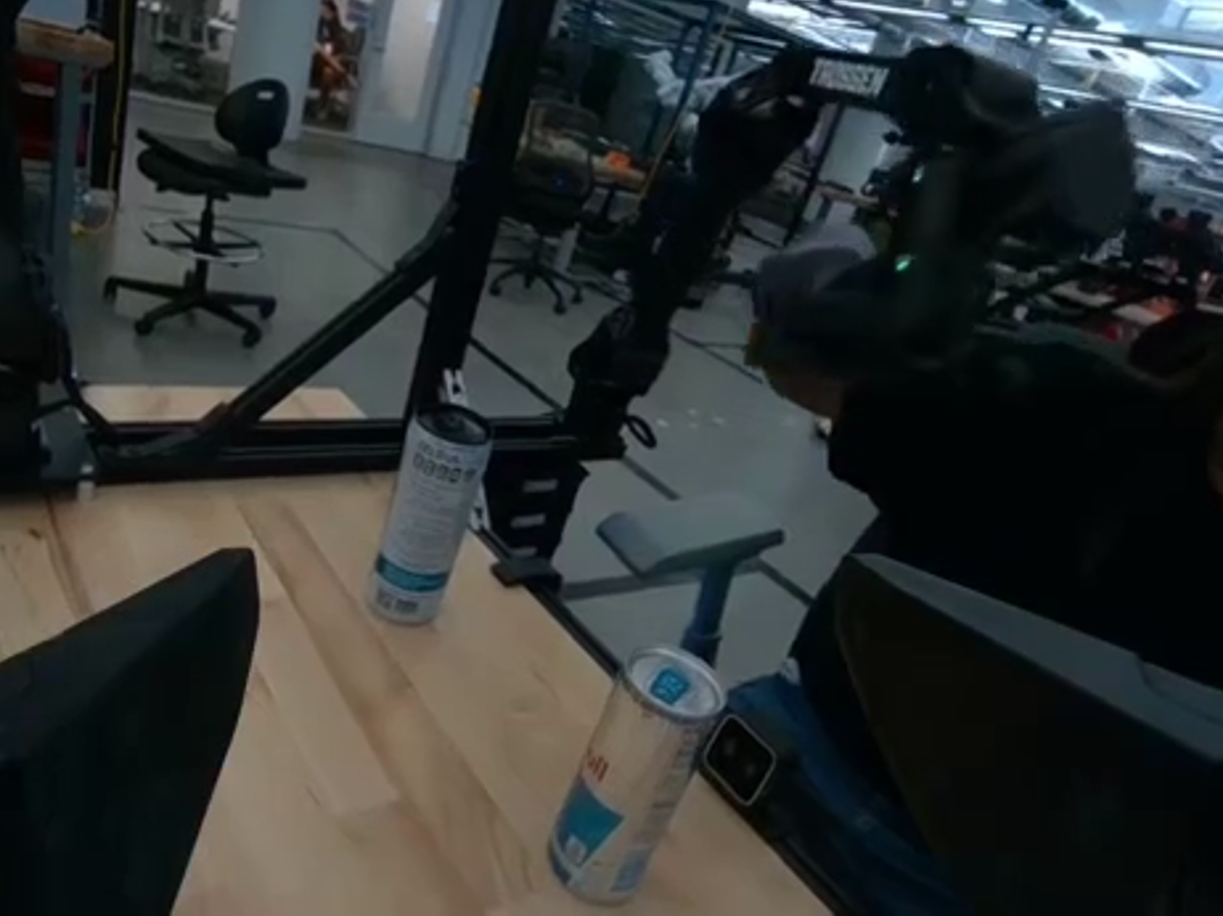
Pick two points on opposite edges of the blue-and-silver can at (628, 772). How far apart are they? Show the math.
Real size ≈ 5.0 cm
Opposite edges: (585, 753), (679, 796)
Size in pixels = √((679 - 585)² + (796 - 753)²) = 103 px
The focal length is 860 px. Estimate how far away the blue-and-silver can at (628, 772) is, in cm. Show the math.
Distance = focal length · real size / size in pixels = 860 · 5.0 / 103 = 41.7 cm
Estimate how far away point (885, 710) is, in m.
0.098
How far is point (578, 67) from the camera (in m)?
4.841
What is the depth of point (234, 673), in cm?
9.5
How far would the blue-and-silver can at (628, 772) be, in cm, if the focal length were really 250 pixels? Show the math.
Distance = focal length · real size / size in pixels = 250 · 5.0 / 103 = 12.1 cm
